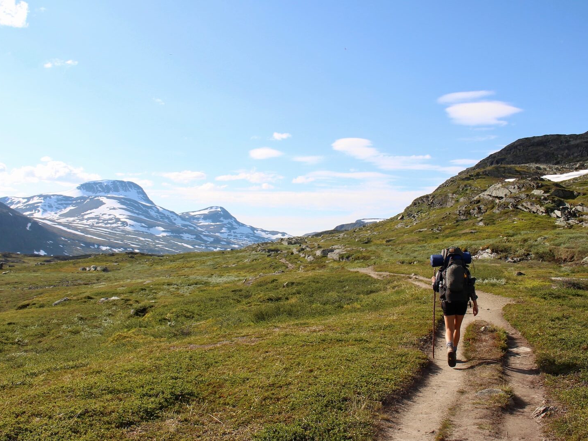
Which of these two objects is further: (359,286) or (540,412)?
(359,286)

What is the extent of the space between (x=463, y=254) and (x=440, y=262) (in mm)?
1040

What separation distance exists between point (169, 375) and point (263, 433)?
22.4 feet

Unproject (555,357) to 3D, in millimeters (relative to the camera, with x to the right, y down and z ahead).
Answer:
(10404, 5484, 14233)

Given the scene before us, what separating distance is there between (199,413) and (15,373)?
14962mm

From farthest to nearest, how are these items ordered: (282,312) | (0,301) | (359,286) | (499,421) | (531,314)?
1. (0,301)
2. (359,286)
3. (282,312)
4. (531,314)
5. (499,421)

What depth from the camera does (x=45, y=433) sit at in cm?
1080

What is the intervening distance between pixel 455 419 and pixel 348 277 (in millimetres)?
38901

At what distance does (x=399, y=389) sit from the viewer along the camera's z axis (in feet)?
40.5

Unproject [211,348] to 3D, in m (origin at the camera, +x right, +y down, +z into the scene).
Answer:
(-4.64, 7.25, 20.42)

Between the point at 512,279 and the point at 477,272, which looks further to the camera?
the point at 477,272

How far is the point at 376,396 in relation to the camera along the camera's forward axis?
1165 centimetres

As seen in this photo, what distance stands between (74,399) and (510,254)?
206 ft

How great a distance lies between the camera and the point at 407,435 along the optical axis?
385 inches

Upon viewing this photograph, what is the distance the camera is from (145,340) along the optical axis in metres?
27.7

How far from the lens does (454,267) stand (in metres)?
14.6

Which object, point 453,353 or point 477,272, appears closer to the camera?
point 453,353

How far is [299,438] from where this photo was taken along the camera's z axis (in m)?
9.73

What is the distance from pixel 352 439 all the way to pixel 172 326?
2678cm

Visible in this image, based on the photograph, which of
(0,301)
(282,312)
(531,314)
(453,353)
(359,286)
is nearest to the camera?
(453,353)

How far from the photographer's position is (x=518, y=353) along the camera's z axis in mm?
15738

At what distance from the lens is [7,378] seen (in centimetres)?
1855

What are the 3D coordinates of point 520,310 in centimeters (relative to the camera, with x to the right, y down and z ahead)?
(1419, 569, 2241)
